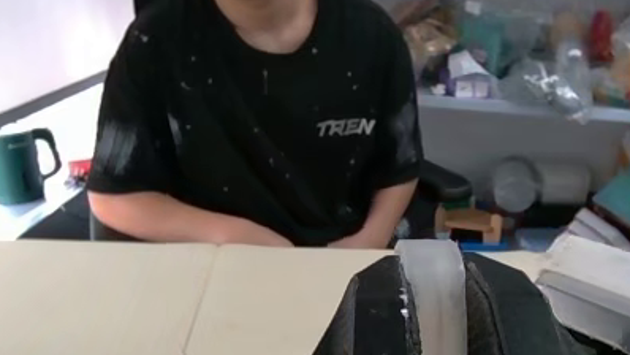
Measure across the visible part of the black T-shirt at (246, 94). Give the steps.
True span: about 44.3 cm
Endpoints: (114, 60), (419, 140)
Span in pixels = sqrt((419 - 114)^2 + (140 - 60)^2) = 315 px
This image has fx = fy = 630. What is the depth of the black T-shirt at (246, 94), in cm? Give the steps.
Distance from the camera = focal length * true span / span in pixels = 630 * 44.3 / 315 = 88.6 cm
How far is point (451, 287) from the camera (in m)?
0.092
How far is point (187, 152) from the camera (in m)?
0.872
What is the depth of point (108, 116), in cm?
84.9
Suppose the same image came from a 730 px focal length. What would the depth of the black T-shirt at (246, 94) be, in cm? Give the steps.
Distance from the camera = focal length * true span / span in pixels = 730 * 44.3 / 315 = 102.7 cm
